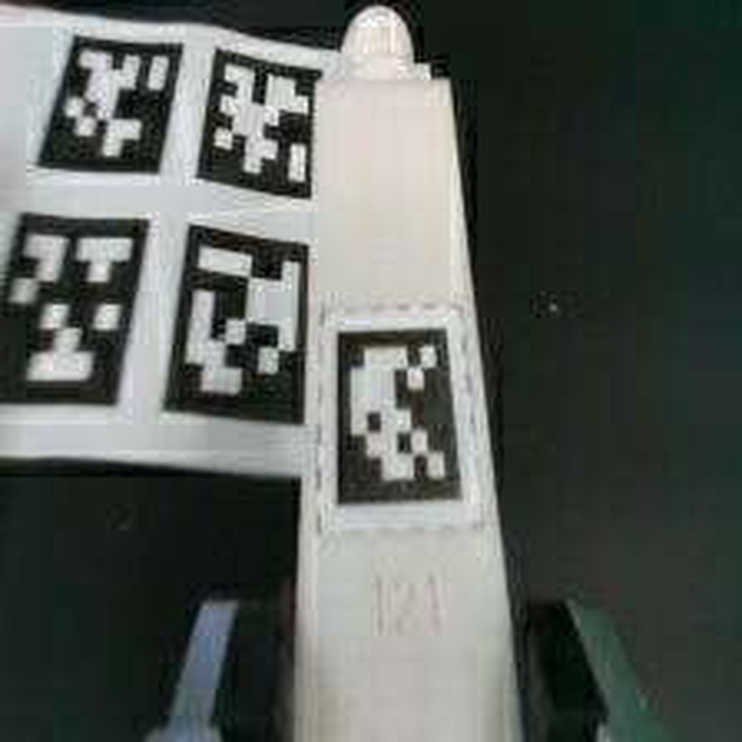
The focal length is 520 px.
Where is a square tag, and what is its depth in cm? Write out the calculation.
Position in the image: (114, 97)
Edges: (58, 96), (166, 116)
Apparent span = sqrt((166 - 58)^2 + (116 - 96)^2) = 110 px
Real span: about 4.4 cm
Depth = focal length * real span / apparent span = 520 * 4.4 / 110 = 20.8 cm
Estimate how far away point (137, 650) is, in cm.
15.2
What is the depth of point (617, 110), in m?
0.258
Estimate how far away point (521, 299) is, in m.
0.210
